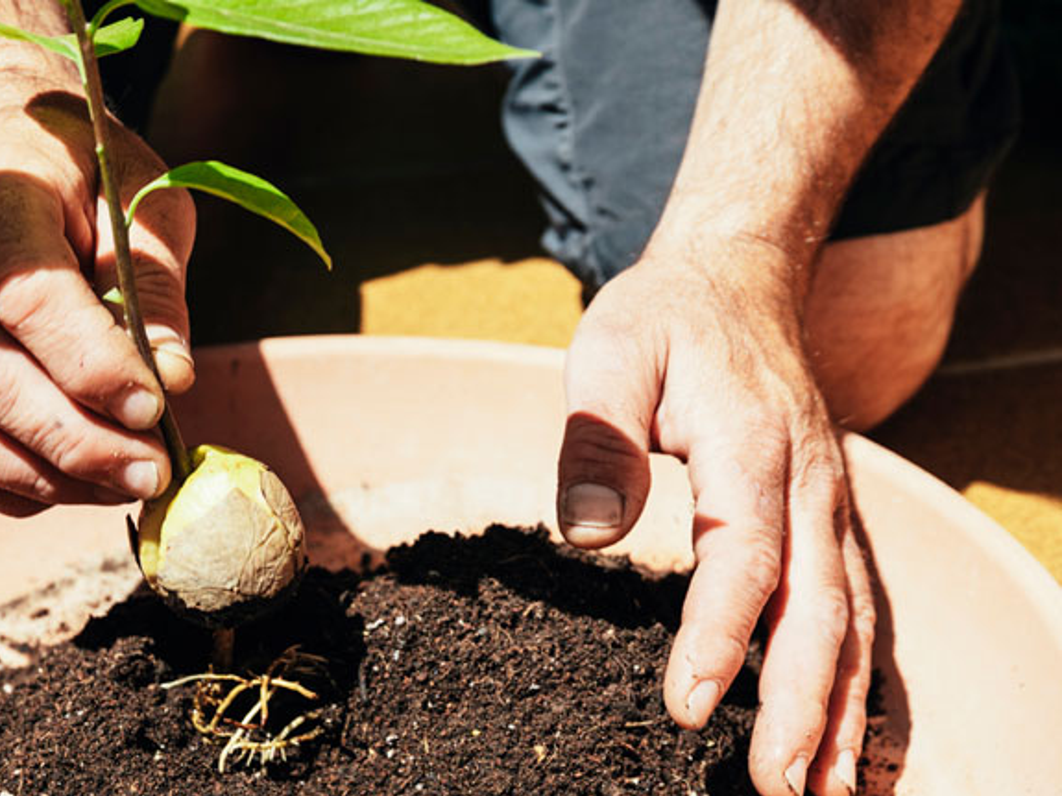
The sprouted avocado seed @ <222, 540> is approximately 2 in in width.
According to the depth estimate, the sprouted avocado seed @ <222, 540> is 19 in from the camera.
